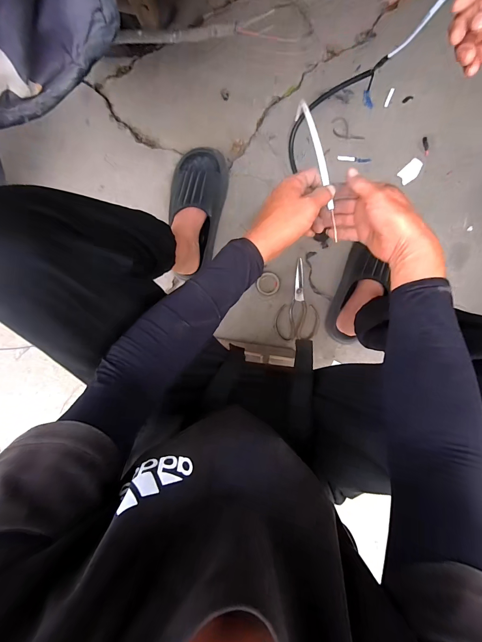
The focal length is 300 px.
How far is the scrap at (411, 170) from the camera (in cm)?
69.4
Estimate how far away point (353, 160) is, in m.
0.683
